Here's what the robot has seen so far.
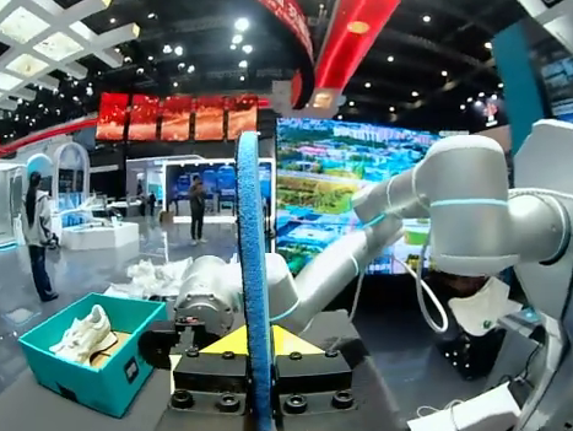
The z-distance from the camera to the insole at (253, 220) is 0.3 ft.
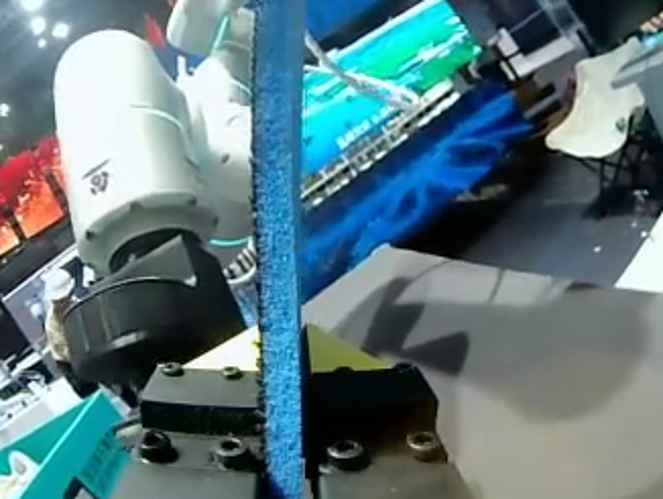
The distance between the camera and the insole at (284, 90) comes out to 0.2 ft.
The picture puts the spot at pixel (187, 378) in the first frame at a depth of 0.2 ft.
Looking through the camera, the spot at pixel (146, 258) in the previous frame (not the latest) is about 12.8 ft away.
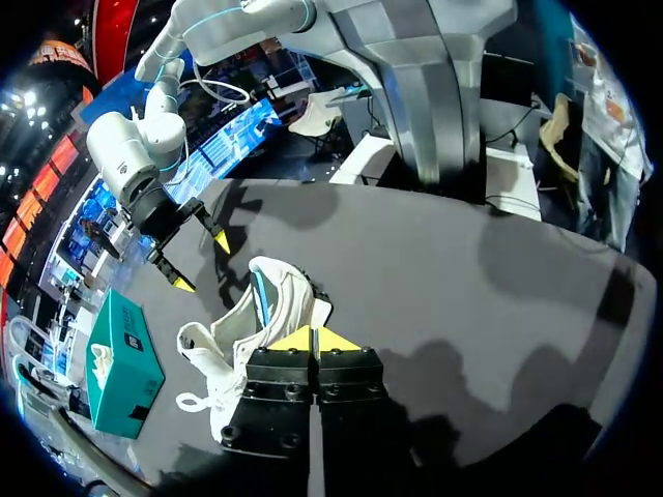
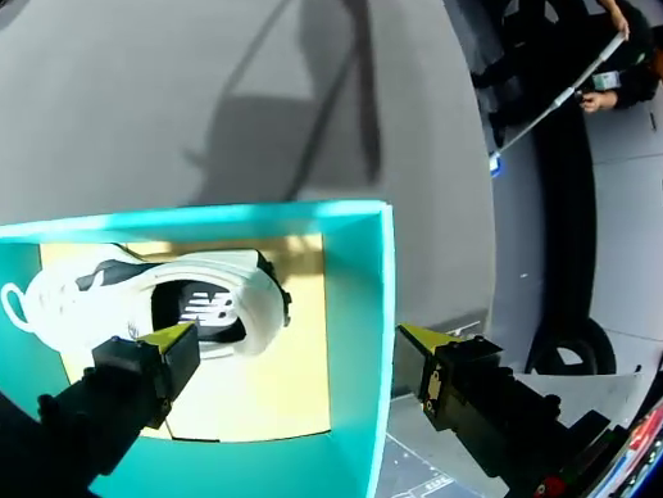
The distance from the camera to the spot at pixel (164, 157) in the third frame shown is 1.1 ft.
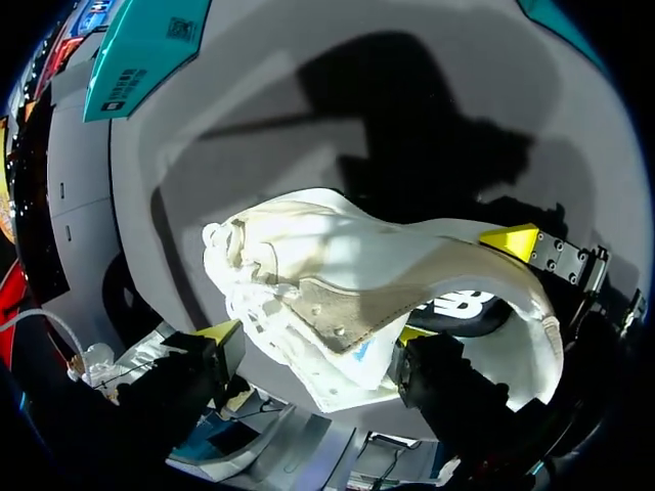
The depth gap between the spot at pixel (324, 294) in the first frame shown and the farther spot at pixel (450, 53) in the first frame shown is 12.9 ft.
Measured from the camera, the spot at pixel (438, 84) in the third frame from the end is 1.3 ft away.
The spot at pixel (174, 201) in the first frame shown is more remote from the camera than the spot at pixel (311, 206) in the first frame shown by 13.6 ft.
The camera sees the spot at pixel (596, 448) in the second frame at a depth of 0.7 ft.
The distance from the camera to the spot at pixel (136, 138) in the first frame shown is 19.7 ft.
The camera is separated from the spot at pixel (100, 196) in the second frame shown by 0.7 ft.
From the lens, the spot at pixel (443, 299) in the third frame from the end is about 0.8 ft away.
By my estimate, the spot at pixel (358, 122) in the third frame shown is 3.4 ft from the camera.
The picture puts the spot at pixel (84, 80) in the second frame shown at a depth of 0.8 ft.
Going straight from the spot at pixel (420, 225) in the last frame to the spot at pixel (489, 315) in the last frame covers 0.3 ft.
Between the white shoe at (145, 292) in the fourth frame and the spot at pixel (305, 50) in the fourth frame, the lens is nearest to the white shoe at (145, 292) in the fourth frame.
